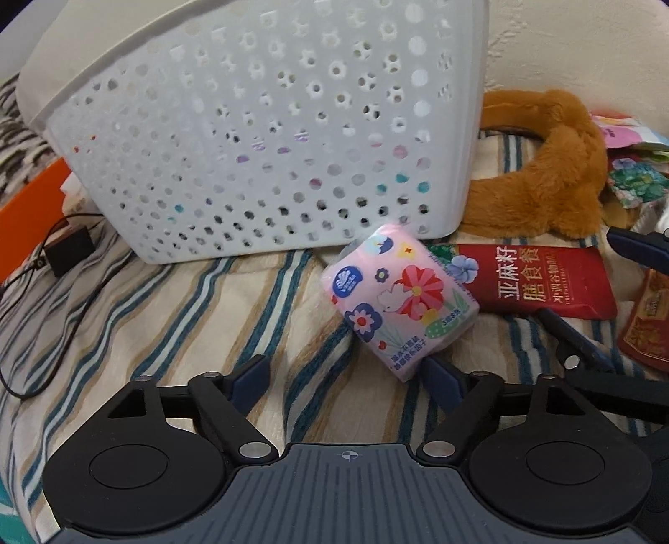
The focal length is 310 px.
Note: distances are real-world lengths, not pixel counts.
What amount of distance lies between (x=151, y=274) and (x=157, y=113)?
0.516ft

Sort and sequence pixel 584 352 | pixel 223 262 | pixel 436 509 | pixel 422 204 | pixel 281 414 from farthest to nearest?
pixel 223 262, pixel 422 204, pixel 281 414, pixel 584 352, pixel 436 509

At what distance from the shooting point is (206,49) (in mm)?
102

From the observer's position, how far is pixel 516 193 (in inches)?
8.04

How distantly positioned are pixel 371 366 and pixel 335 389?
24mm

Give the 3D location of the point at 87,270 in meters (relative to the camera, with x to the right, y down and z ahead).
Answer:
(-0.274, -0.013, 0.248)

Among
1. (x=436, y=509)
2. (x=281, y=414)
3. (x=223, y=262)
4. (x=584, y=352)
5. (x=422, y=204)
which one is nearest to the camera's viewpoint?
(x=436, y=509)

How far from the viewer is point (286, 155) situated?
6.17 inches

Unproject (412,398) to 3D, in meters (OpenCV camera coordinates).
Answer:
(0.036, 0.061, 0.154)

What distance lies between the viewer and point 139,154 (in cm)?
14.7

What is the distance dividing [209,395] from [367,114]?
138 millimetres

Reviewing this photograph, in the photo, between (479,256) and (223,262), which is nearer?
(479,256)

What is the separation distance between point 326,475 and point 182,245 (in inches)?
8.48

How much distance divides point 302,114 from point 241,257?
13.4 cm

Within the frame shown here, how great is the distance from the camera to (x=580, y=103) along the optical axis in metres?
0.18

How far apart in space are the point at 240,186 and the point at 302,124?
0.06 meters

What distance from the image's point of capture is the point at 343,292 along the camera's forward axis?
166 mm

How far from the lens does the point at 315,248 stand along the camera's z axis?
0.23 metres

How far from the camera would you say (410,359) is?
14.9 cm

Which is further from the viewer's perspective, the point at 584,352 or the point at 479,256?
the point at 479,256

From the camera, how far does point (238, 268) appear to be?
23.2cm

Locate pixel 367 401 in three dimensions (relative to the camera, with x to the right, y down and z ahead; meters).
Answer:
(0.012, 0.063, 0.156)

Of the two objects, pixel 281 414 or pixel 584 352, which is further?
pixel 281 414
